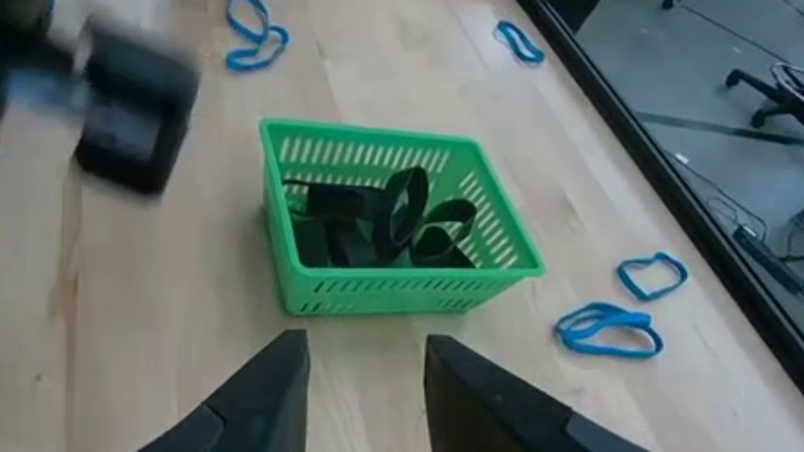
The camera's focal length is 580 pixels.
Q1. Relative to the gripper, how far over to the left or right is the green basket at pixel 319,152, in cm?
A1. 1.0 centimetres left

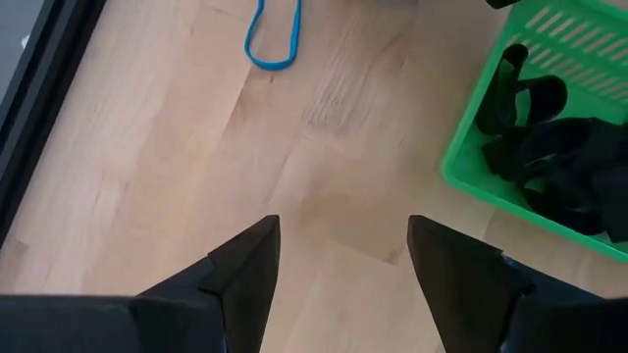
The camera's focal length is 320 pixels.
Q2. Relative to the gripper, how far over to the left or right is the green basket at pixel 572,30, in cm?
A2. 12.8 centimetres right

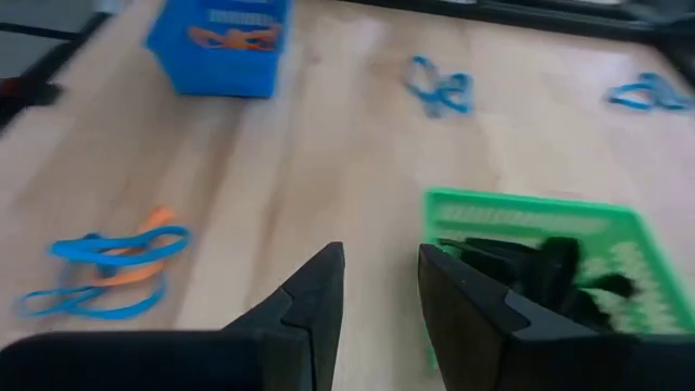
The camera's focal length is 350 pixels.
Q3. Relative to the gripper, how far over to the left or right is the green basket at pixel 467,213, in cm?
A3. 6.9 centimetres right

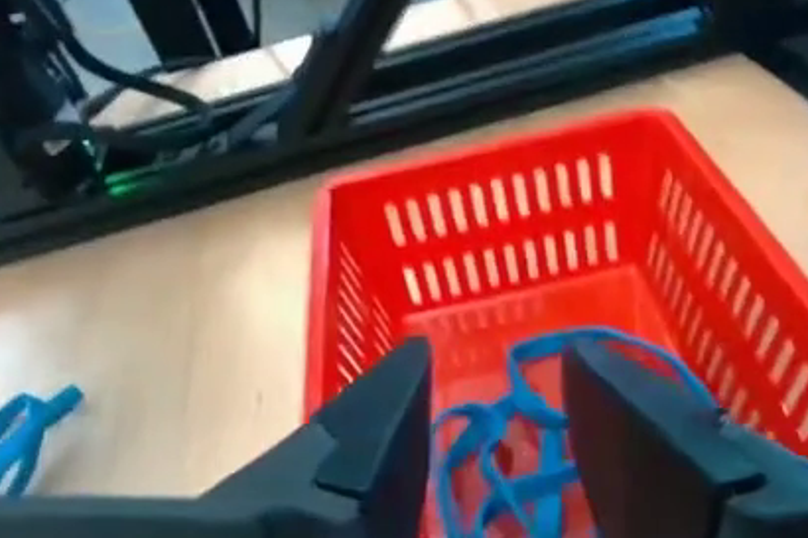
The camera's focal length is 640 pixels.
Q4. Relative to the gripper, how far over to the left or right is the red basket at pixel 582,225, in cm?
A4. 3.7 centimetres right

